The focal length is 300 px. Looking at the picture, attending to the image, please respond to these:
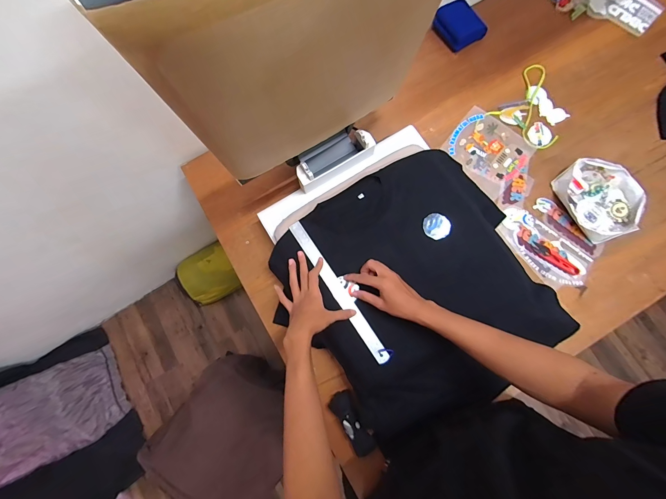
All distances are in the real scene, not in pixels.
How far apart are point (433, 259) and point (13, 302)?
172.4 cm

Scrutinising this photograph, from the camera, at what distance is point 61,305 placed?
1386 millimetres

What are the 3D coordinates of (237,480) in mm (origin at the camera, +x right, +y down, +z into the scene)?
(-262, 633, 812)

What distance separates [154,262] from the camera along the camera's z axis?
1487mm

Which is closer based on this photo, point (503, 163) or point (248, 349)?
point (503, 163)

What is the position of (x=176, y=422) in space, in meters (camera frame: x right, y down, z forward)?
(-0.448, 0.497, 0.851)

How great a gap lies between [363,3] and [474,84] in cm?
60.2

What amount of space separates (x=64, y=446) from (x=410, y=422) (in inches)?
62.22

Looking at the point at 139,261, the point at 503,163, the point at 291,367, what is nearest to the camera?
the point at 291,367

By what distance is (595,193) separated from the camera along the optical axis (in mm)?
716

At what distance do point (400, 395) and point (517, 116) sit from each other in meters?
0.744

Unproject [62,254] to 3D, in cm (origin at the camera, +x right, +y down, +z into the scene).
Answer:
(-121.5, 2.3, 133.4)

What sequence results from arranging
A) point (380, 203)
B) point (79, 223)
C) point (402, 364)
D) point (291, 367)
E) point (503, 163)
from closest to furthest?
1. point (291, 367)
2. point (402, 364)
3. point (380, 203)
4. point (503, 163)
5. point (79, 223)

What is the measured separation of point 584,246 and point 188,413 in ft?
3.763

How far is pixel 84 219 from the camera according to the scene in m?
1.295

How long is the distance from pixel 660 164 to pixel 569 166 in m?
0.271

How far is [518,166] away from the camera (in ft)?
2.447

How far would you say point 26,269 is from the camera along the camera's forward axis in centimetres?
127.4

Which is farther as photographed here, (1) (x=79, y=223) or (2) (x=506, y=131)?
(1) (x=79, y=223)

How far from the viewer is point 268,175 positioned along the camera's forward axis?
76.9 cm

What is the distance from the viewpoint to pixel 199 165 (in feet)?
2.642

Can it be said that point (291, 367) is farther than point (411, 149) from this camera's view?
No

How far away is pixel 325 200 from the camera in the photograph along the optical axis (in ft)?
2.046
